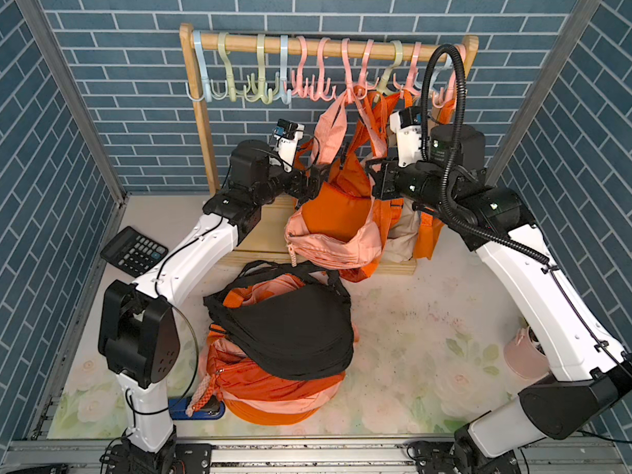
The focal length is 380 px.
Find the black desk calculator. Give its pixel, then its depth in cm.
(129, 251), 105.7 cm
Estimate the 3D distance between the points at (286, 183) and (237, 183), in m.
0.116
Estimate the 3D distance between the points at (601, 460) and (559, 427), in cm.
51.4
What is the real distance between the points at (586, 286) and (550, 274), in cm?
52.9
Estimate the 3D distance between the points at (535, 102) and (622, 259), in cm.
45.8
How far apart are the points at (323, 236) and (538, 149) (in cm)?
64.6
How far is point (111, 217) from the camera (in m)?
1.230
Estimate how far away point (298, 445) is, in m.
0.786
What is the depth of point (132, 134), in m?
1.092
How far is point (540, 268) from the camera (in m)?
0.452
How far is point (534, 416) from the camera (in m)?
0.481
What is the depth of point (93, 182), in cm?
112.2
